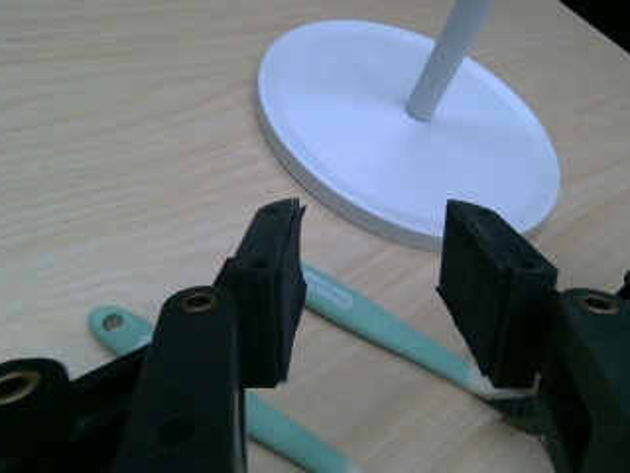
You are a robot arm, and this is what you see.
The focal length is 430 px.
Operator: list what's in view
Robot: A white round stand base with a pole, two green-handled utensils, and black gripper fingers over a light wood table.
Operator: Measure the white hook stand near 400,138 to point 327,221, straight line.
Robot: Roughly 3.1 inches in a straight line.
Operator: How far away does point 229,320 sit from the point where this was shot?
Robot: Approximately 2.8 inches.
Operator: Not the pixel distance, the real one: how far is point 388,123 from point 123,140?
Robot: Estimated: 5.9 inches.
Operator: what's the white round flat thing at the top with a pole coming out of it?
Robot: base of a stand
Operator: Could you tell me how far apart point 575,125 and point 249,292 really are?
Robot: approx 14.6 inches
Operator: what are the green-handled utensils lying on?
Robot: a light wood-grain surface
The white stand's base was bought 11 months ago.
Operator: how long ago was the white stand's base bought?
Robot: The white stand's base was bought 11 months ago.
